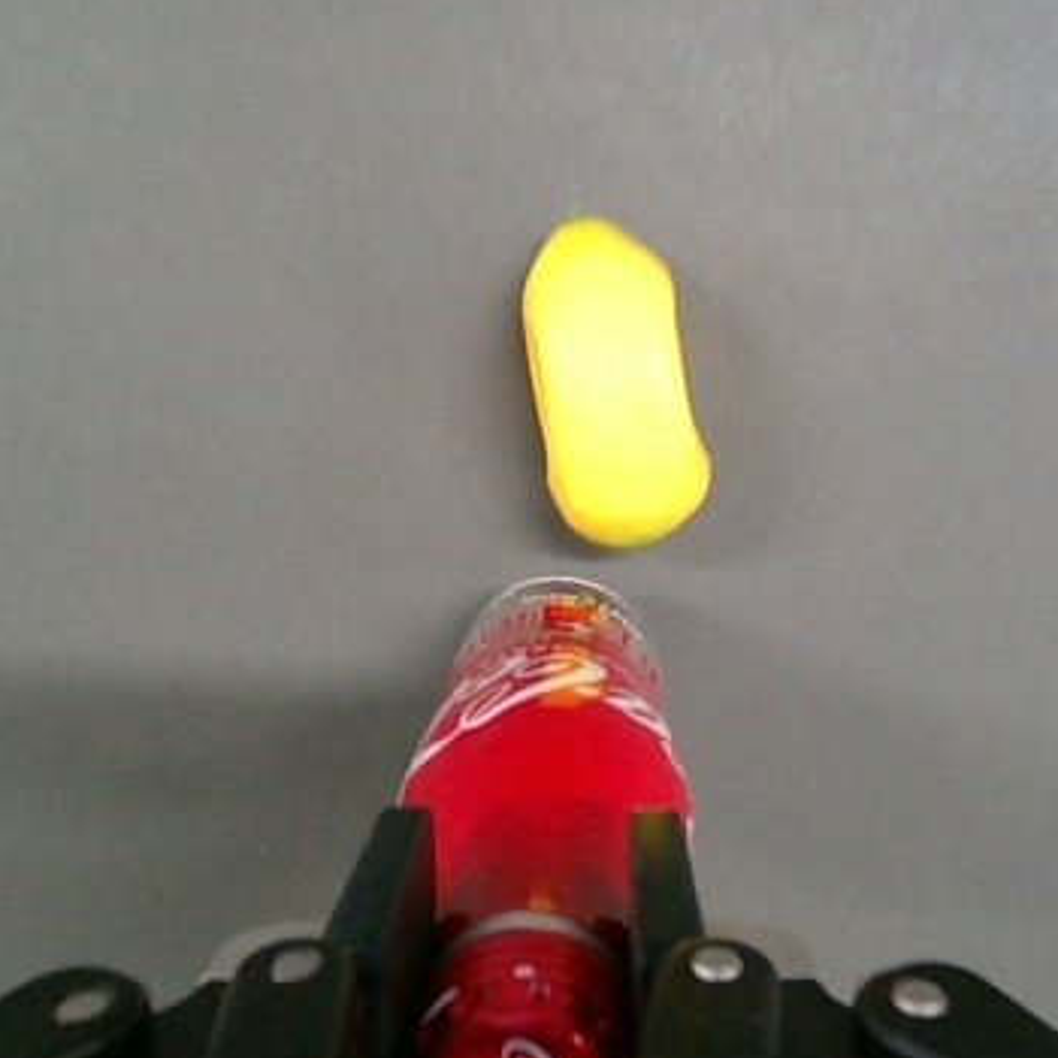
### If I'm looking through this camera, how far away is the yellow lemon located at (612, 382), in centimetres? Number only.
28

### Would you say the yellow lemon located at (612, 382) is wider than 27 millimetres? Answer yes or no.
Yes.

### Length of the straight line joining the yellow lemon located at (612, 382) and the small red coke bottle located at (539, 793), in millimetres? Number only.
132

